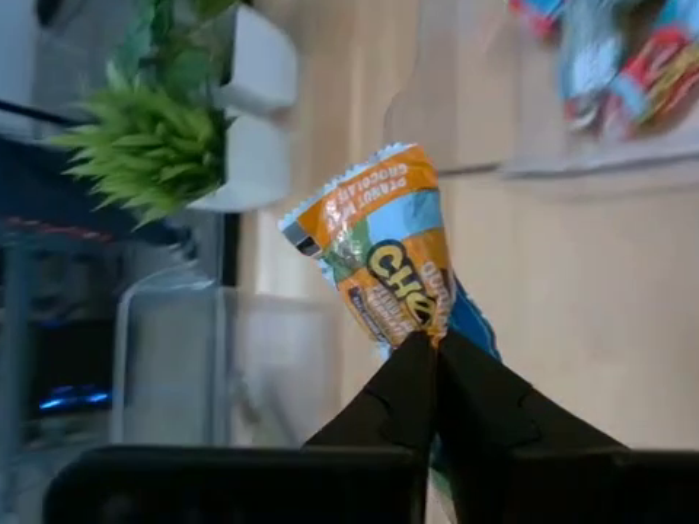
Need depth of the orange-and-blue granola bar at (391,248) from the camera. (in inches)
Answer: 4.0 in
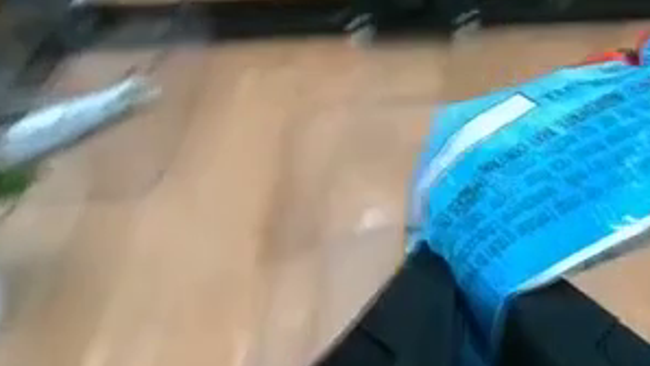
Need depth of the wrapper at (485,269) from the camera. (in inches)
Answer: 3.5 in
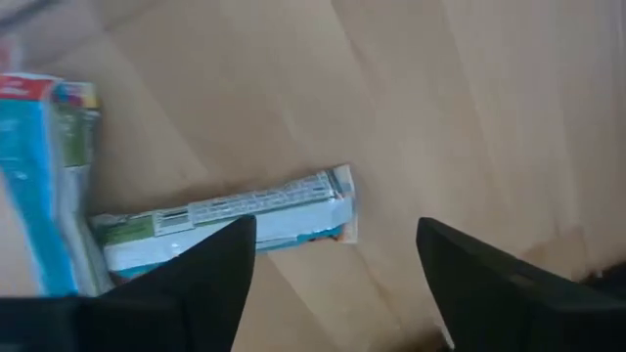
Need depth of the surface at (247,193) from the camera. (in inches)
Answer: 6.6 in
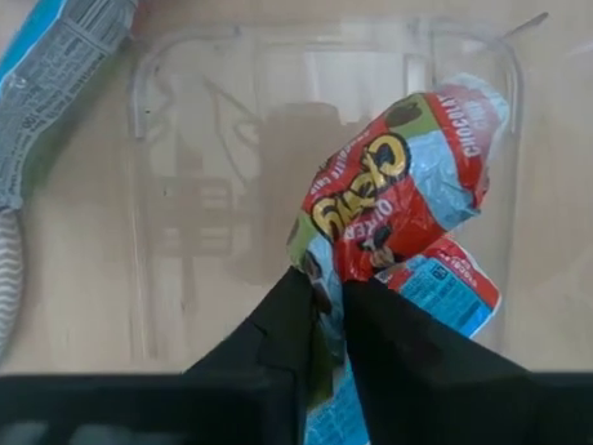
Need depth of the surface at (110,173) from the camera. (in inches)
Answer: 6.1 in
